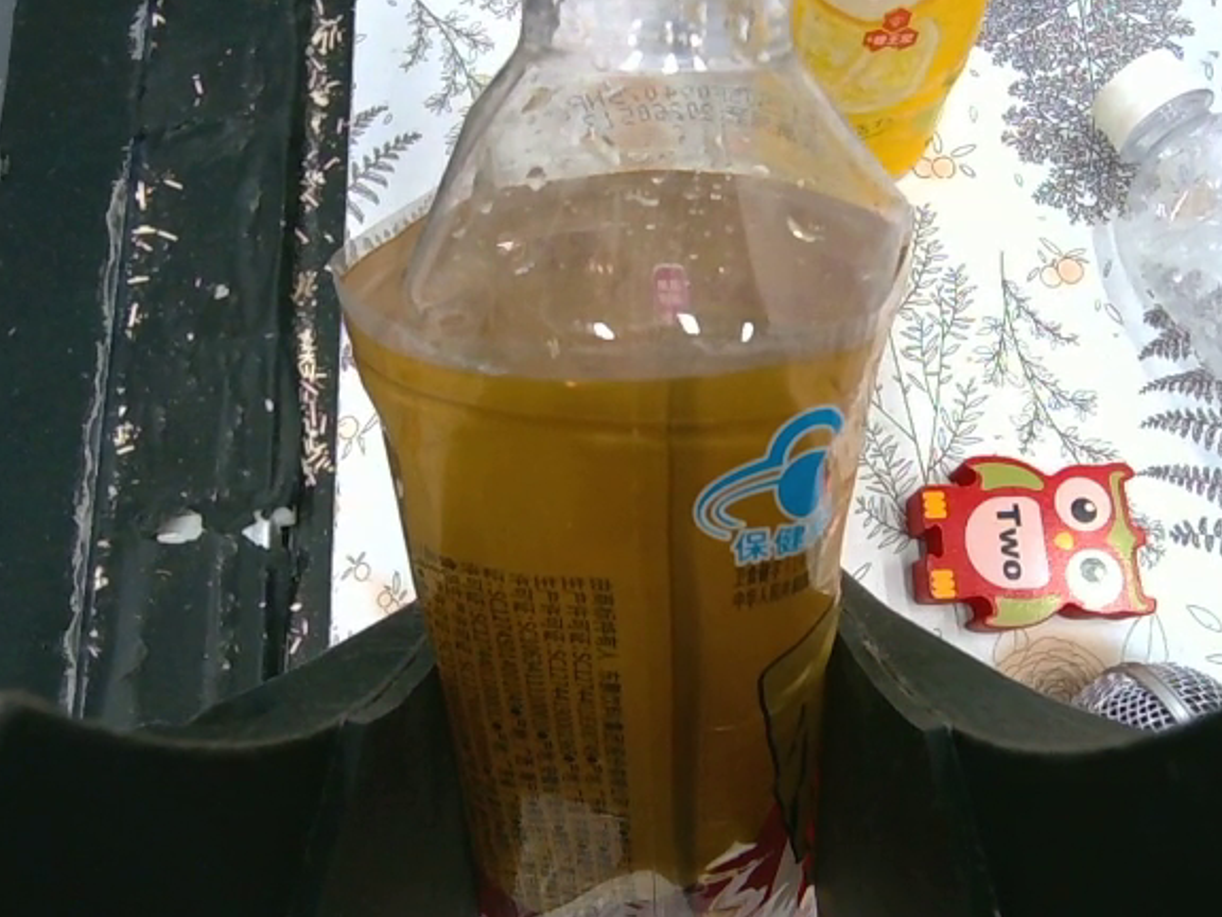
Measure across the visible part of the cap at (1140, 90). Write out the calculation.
Actual size ≈ 1.9 cm
Endpoints: (1125, 68), (1155, 112)
Apparent size = sqrt((1155 - 1125)^2 + (112 - 68)^2) = 53 px
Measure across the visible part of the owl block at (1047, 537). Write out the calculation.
Actual size ≈ 6.6 cm
Endpoints: (924, 550), (1137, 528)
Apparent size = sqrt((1137 - 924)^2 + (550 - 528)^2) = 214 px
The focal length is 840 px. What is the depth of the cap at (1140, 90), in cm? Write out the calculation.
Distance from the camera = focal length * actual size / apparent size = 840 * 1.9 / 53 = 30.1 cm
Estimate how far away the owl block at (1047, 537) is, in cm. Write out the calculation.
Distance from the camera = focal length * actual size / apparent size = 840 * 6.6 / 214 = 25.9 cm
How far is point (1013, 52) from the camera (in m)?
0.332
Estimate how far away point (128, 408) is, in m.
0.303
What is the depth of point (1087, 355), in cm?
29.5
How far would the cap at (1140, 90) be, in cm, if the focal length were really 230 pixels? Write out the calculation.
Distance from the camera = focal length * actual size / apparent size = 230 * 1.9 / 53 = 8.2 cm
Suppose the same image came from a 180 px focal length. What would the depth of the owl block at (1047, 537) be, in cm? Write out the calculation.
Distance from the camera = focal length * actual size / apparent size = 180 * 6.6 / 214 = 5.6 cm
